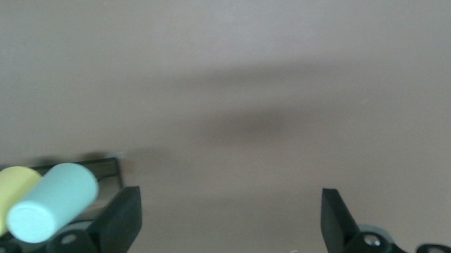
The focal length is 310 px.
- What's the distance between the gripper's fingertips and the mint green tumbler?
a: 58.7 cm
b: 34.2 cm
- b: 34.2 cm
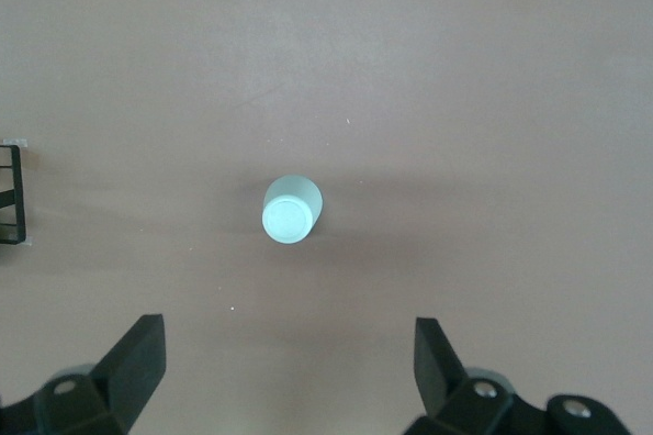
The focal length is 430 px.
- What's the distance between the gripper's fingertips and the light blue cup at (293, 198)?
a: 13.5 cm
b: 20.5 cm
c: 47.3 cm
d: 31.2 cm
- d: 31.2 cm
